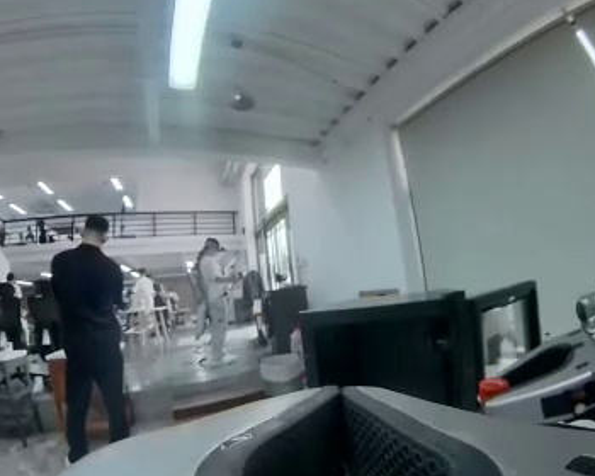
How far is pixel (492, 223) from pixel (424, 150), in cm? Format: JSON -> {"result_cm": 89.2}
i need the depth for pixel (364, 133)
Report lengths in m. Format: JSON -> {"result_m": 2.455}
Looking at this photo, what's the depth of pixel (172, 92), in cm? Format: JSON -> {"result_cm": 211.1}
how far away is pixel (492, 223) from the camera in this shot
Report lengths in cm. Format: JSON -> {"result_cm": 154.7}
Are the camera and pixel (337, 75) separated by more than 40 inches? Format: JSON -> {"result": true}
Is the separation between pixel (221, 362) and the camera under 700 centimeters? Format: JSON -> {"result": true}
